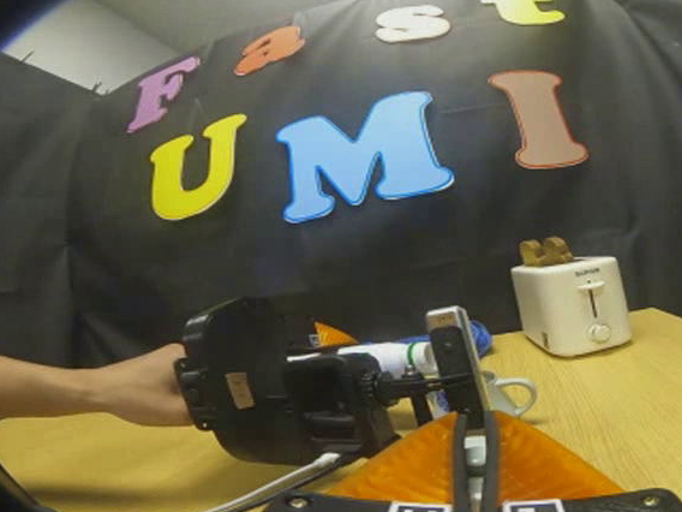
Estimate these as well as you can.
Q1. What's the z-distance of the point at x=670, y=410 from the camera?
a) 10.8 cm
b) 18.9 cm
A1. b) 18.9 cm

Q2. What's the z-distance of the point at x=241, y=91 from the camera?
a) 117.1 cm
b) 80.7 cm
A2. b) 80.7 cm

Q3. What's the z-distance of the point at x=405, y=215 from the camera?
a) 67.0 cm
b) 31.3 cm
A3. a) 67.0 cm

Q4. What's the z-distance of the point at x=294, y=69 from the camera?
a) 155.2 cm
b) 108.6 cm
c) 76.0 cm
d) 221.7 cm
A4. c) 76.0 cm

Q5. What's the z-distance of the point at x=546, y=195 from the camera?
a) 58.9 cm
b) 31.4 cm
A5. a) 58.9 cm

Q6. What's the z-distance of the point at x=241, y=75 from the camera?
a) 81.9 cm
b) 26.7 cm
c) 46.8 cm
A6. a) 81.9 cm

